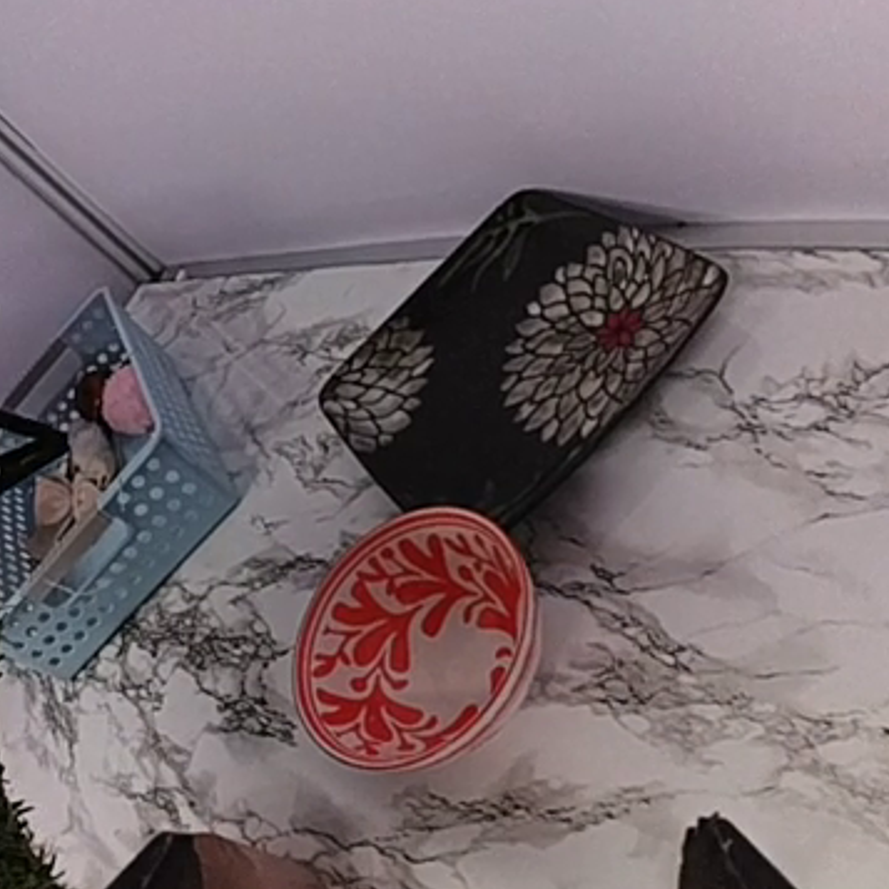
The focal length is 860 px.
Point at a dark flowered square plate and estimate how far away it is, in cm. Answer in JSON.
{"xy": [501, 372], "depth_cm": 46.9}
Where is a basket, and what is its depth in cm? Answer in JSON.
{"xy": [170, 491], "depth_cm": 52.4}
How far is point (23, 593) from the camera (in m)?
0.494
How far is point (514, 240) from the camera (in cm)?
51.6
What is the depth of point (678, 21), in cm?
36.2
